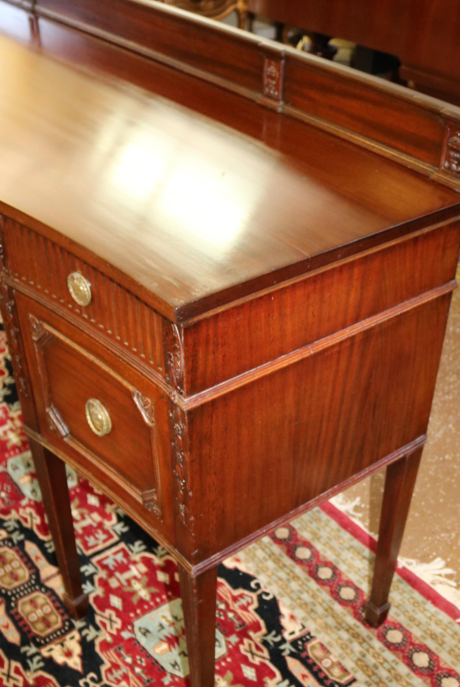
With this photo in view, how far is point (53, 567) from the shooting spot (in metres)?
2.16

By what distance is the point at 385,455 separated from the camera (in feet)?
5.36

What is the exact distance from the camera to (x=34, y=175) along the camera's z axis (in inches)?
56.1

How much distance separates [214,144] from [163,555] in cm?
115

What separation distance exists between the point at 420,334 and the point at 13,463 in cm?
146

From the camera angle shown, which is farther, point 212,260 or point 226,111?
point 226,111

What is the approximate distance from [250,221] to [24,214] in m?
0.35

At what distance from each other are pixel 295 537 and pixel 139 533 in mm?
431

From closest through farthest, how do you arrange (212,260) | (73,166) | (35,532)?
(212,260) < (73,166) < (35,532)

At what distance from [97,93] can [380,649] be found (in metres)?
1.42

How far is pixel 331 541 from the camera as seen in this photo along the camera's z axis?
2222mm

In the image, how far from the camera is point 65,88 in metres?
1.82

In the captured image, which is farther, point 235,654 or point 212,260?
point 235,654

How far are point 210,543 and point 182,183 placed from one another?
2.00 feet

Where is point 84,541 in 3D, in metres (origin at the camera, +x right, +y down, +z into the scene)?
(-0.40, 0.54, 2.24)

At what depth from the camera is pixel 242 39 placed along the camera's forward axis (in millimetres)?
1716

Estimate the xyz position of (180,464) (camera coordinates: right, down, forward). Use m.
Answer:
(-0.08, 0.19, 1.27)

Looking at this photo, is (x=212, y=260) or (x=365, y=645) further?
(x=365, y=645)

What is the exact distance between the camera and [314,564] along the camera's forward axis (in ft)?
7.05

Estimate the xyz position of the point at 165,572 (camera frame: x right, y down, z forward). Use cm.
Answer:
(-17, 60, 214)

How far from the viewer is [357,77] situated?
4.90 ft

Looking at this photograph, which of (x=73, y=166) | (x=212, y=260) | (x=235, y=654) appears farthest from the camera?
(x=235, y=654)

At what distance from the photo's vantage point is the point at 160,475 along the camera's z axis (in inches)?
53.3
